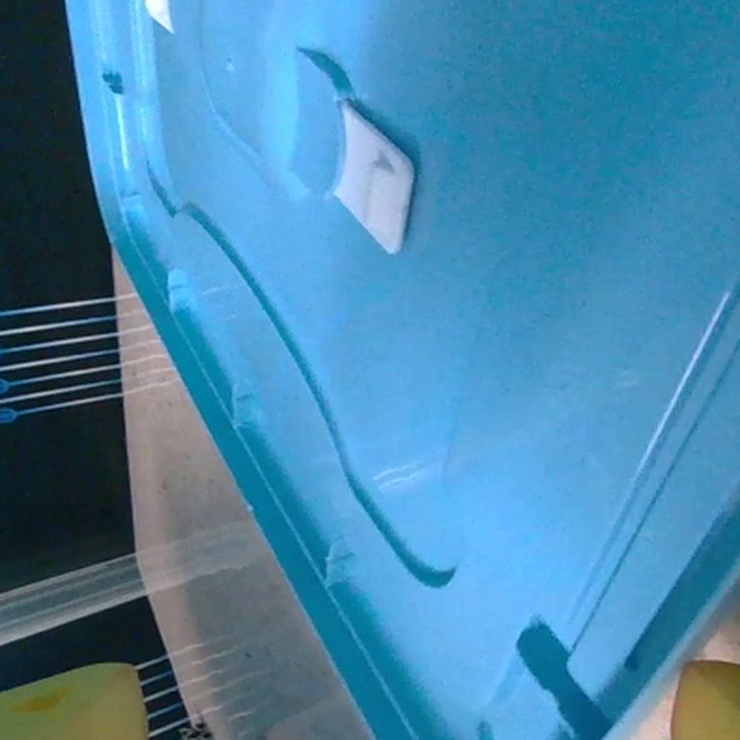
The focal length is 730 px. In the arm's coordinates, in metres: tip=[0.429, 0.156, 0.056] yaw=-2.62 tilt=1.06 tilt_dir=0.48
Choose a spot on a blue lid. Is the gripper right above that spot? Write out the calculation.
Blue lid: at (537, 281)
Where the gripper would land: (635, 604)
Offset right in the picture ≈ -0.025 m
Offset up in the picture ≈ 0.044 m
Picture right, in the arm's axes = (cos(yaw), sin(yaw)) = (cos(-2.62), sin(-2.62)) = (-0.867, -0.498)
Picture up, in the arm's axes = (-sin(yaw), cos(yaw)) = (0.498, -0.867)
Move = offset right * picture right + offset up * picture up = -0.025 * (-0.867, -0.498) + 0.044 * (0.498, -0.867) = (0.044, -0.026) m
Goal = tip + move = (0.429, 0.156) + (0.044, -0.026) = (0.473, 0.130) m
Length of the move = sqrt(0.044^2 + (-0.026)^2) = 0.051 m
Lined up (within 0.02 m)? 0.051 >= 0.02, so no
